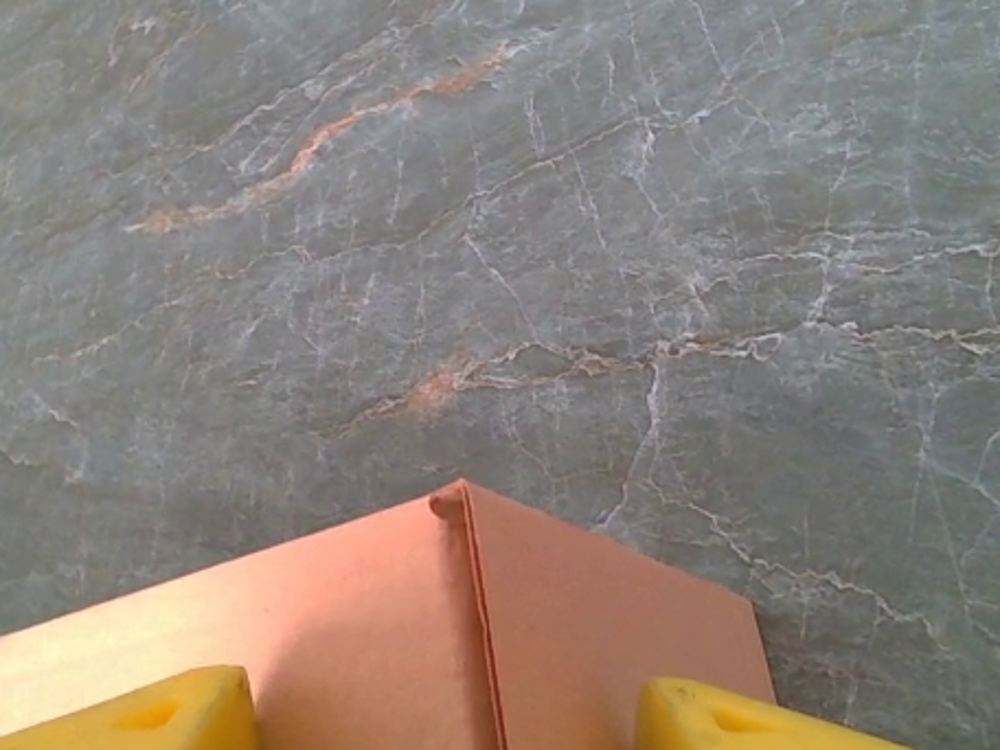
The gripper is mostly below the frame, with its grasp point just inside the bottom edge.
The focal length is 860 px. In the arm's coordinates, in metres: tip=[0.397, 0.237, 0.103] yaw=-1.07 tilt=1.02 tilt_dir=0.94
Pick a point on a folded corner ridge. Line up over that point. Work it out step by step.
Folded corner ridge: at (490, 687)
Where the gripper would land: (450, 718)
Offset right in the image ≈ 0.012 m
Offset up in the image ≈ 0.001 m
Image right, in the arm's axes = (cos(yaw), sin(yaw)) = (cos(-1.07), sin(-1.07)) = (0.480, -0.877)
Image up, in the arm's axes = (-sin(yaw), cos(yaw)) = (0.877, 0.480)
Move = offset right · image right + offset up · image up = 0.012 · (0.480, -0.877) + 0.001 · (0.877, 0.480) = (0.007, -0.010) m
Goal = tip + move = (0.397, 0.237) + (0.007, -0.010) = (0.404, 0.227) m
Distance to move = √(0.007² + (-0.010)²) = 0.012 m
Lined up before the move (within 0.02 m)? 0.012 < 0.02, so yes
